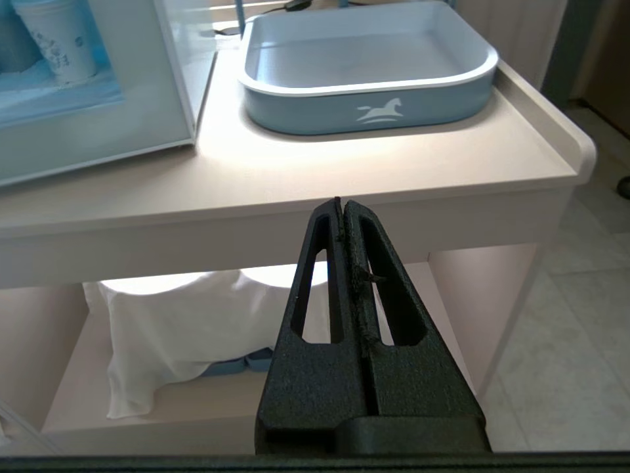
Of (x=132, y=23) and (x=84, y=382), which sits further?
(x=84, y=382)

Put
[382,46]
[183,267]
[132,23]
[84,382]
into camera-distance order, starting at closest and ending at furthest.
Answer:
[132,23]
[183,267]
[382,46]
[84,382]

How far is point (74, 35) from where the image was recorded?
0.511 m

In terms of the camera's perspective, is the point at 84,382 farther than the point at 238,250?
Yes

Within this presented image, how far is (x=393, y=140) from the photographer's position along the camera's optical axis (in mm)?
510

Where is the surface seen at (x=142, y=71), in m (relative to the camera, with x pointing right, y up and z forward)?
(-0.184, 0.174, 0.448)

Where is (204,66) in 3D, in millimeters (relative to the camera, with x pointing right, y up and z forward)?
(-161, 247, 615)

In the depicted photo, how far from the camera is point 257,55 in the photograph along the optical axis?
2.253 ft

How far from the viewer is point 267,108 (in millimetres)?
522

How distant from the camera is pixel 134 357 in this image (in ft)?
2.476

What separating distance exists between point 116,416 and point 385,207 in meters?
0.660

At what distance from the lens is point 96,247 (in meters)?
0.464

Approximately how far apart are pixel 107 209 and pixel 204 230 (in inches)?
4.05

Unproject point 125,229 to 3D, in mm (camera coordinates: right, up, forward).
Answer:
(-201, 7, 448)

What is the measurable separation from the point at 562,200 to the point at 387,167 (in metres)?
0.196

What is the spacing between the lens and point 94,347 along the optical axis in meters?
0.885

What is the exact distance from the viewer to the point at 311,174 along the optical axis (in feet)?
1.537

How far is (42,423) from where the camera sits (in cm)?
77.4

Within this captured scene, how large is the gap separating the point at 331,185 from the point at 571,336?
119.0 centimetres

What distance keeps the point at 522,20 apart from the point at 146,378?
1.117 meters

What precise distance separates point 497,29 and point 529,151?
2.244 feet

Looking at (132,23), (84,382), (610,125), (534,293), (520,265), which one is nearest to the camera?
(132,23)

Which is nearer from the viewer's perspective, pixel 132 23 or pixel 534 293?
pixel 132 23
